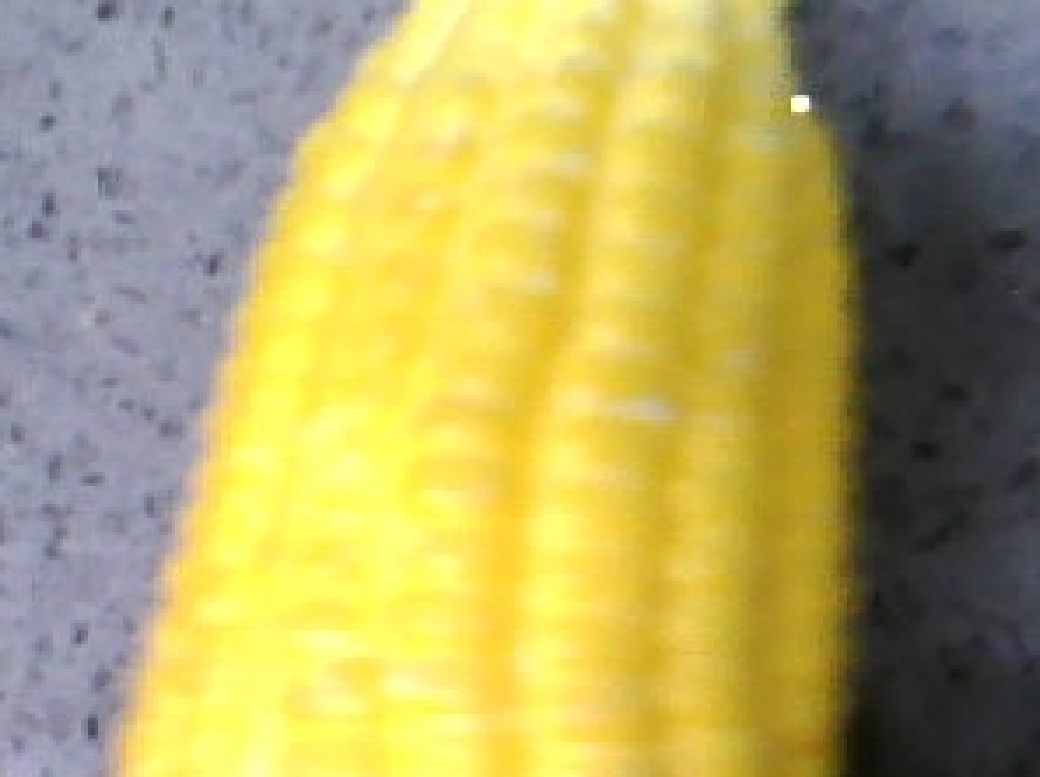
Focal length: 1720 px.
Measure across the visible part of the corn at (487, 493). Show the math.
Physical span: about 4.1 cm
Edge pixels: (202, 476), (848, 516)
Apparent span = sqrt((848 - 202)^2 + (516 - 476)^2) = 647 px
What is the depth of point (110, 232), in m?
0.155
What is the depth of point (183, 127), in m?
0.156
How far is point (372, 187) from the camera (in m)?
0.112
